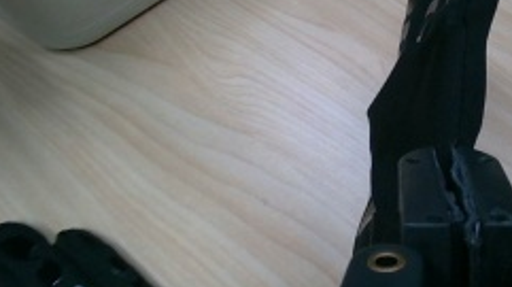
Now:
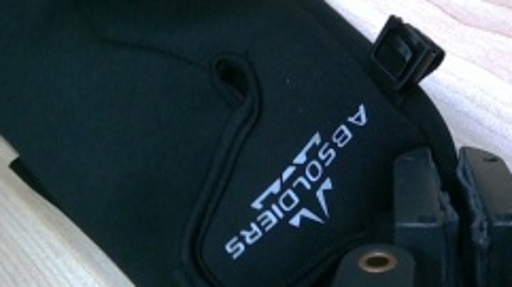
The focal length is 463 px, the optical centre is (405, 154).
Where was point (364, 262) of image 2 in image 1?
on the gripper
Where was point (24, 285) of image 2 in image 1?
out of view
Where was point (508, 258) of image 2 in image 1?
on the gripper
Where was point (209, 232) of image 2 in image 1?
out of view
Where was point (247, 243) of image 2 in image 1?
out of view
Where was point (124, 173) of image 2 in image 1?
out of view
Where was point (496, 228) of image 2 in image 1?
on the gripper
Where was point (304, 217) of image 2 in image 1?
out of view
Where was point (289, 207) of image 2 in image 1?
out of view
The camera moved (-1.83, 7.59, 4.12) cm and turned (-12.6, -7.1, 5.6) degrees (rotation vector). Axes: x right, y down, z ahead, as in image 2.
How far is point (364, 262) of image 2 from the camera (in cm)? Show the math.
Same point in image 1: it moves with the camera, so can't triangulate
Estimated depth ≈ 7.1 cm
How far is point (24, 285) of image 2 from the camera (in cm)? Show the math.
Same point in image 1: out of view, so can't triangulate
Estimated depth ≈ 17.4 cm
